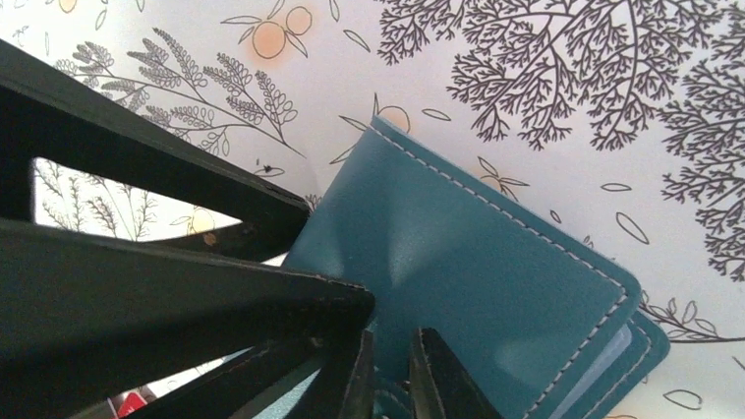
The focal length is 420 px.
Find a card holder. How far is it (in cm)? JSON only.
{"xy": [472, 270], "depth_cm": 9.0}
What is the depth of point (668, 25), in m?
0.089
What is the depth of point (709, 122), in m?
0.088
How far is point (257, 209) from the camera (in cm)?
10.5
